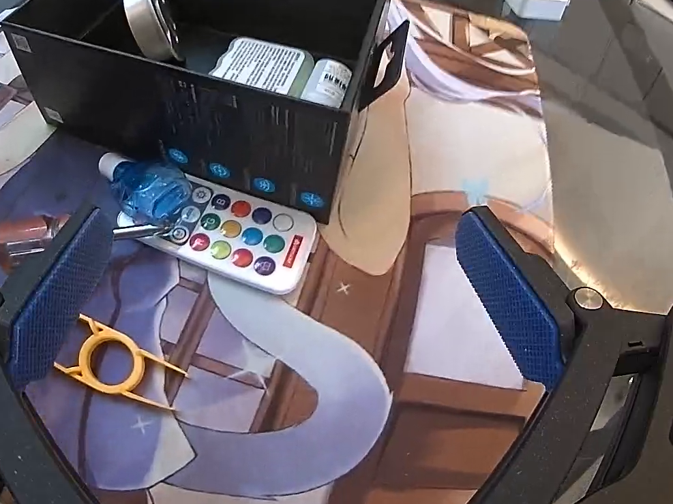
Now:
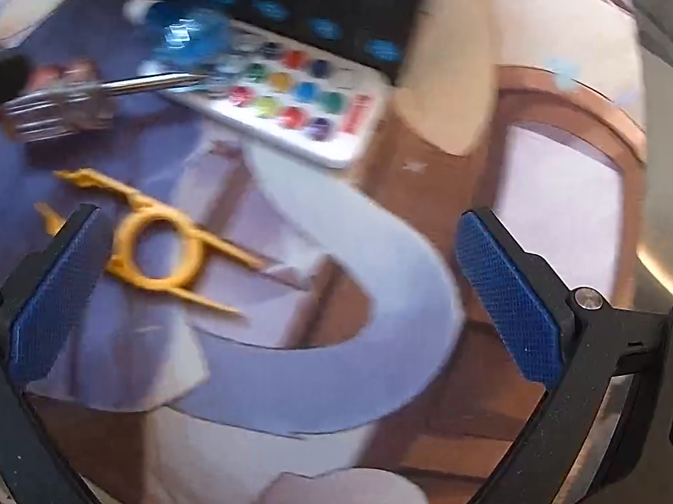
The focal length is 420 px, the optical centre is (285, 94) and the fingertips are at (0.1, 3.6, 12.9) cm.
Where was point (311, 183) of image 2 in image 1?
[261, 307]
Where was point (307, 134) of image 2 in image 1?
[255, 270]
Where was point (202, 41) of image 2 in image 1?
[164, 198]
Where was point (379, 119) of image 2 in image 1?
[312, 253]
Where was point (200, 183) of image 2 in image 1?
[171, 310]
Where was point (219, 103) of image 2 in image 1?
[183, 247]
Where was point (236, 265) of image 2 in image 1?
[206, 373]
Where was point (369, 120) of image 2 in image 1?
[304, 255]
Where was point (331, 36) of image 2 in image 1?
[269, 190]
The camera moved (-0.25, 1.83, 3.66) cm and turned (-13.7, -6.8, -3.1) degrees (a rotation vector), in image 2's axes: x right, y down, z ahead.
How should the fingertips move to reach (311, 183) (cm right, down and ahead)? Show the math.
In image 1: (261, 307)
Lens distortion: too large to triangulate
Estimated depth ≈ 13.3 cm
Right of the camera = (x - centre x) · depth / focal length = (311 - 285) · 13.3 / 420 = 0.8 cm
Down from the camera = (y - centre y) · depth / focal length = (183 - 94) · 13.3 / 420 = 2.8 cm
Offset = (right, down, depth) - fingertips = (0.8, 2.8, 13.3) - (0.1, 3.6, 12.9) = (0.7, -0.8, 0.4) cm
Is that point where the fingertips would close? maybe
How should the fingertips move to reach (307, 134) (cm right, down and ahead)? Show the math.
In image 1: (255, 270)
Lens distortion: too large to triangulate
Estimated depth ≈ 13.5 cm
Right of the camera = (x - centre x) · depth / focal length = (307 - 285) · 13.5 / 420 = 0.7 cm
Down from the camera = (y - centre y) · depth / focal length = (134 - 94) · 13.5 / 420 = 1.3 cm
Offset = (right, down, depth) - fingertips = (0.7, 1.3, 13.5) - (0.1, 3.6, 12.9) = (0.6, -2.3, 0.6) cm
Is that point where the fingertips would close? no
